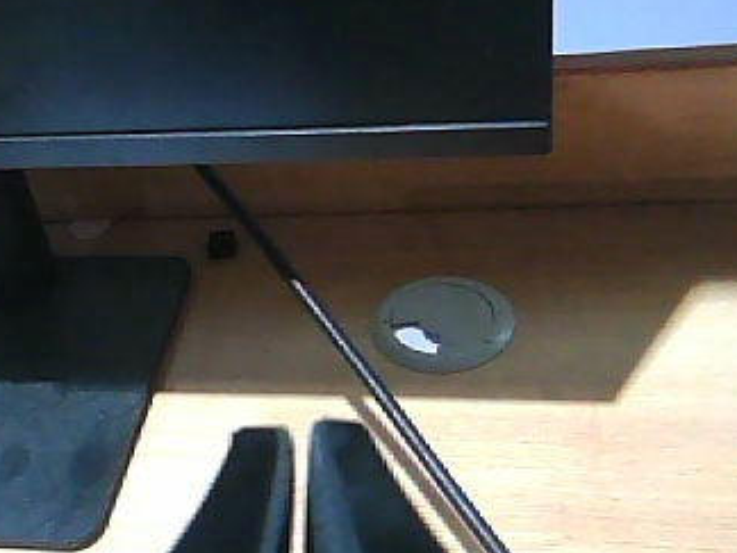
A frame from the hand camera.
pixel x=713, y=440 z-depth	47.8cm.
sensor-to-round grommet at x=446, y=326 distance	54.5cm.
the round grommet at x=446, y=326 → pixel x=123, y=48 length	23.7cm.
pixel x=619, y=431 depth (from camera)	48.6cm.
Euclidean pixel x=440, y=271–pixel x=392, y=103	22.1cm.
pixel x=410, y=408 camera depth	50.9cm.
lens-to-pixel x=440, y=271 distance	57.9cm.
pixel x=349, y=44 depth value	35.6cm.
